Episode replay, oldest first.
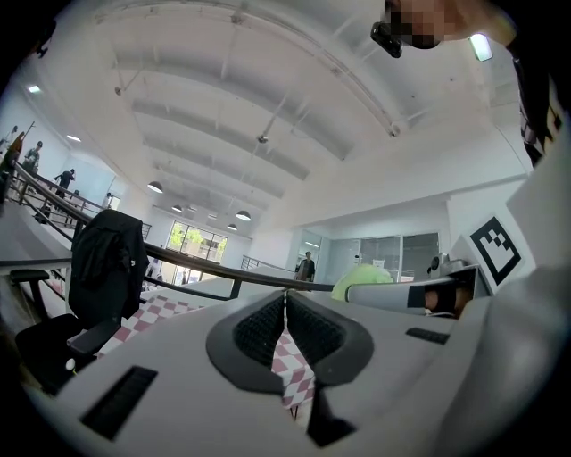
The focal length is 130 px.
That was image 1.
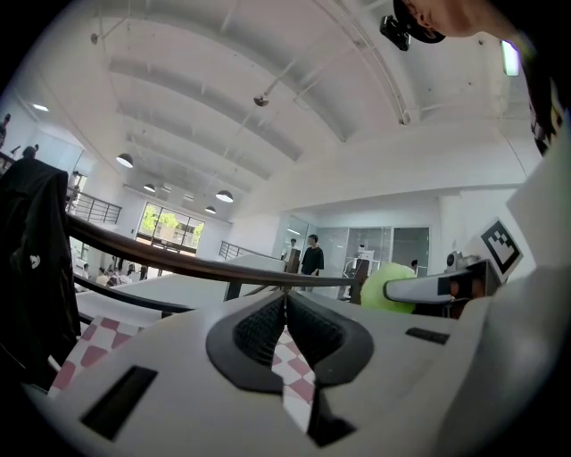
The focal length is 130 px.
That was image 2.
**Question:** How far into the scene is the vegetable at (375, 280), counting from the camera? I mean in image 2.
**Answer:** Around 0.15 m.

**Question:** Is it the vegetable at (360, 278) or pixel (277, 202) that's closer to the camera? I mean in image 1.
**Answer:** The vegetable at (360, 278).

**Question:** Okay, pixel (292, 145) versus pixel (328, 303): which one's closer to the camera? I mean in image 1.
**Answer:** Pixel (328, 303).

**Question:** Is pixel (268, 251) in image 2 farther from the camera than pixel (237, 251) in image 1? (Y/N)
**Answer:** N.

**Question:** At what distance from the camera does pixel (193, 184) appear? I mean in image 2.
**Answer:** Around 5.28 m.

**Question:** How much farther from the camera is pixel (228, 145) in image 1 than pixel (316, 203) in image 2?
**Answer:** 0.61 m.

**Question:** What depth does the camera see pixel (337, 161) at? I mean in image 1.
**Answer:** Around 2.77 m.

